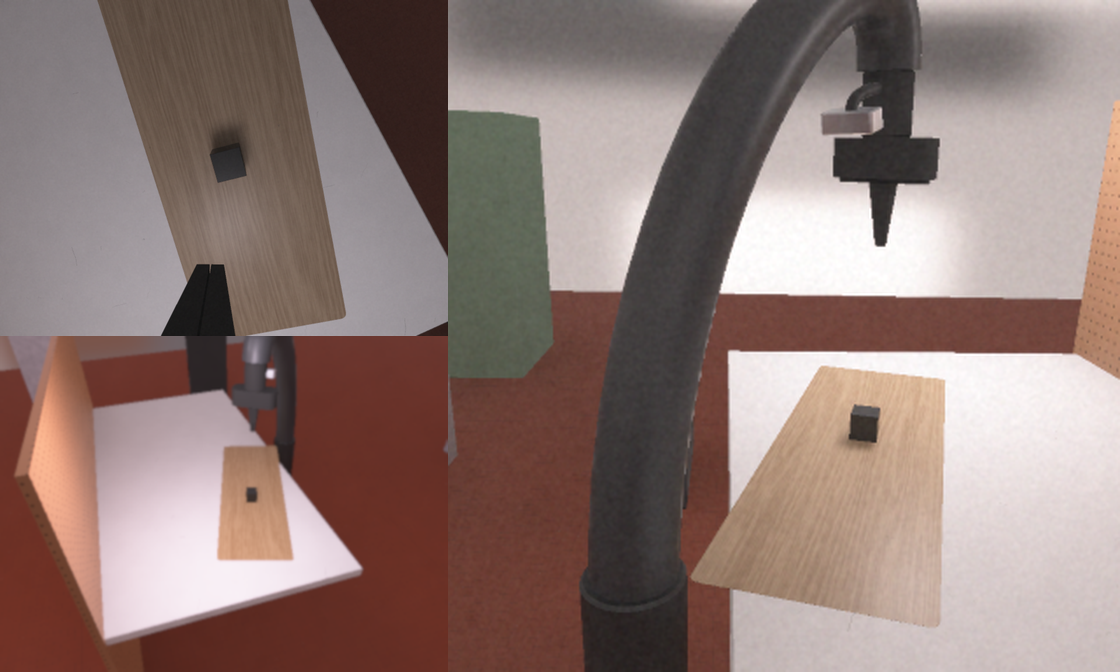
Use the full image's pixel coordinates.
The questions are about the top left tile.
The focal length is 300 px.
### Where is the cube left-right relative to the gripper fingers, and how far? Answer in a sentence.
The side offset from the fingertips to the cube works out to 0.6cm right.

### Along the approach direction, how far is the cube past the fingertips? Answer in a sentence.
In the pointing direction, the distance still to close between the jaws and the cube is 22.2cm.

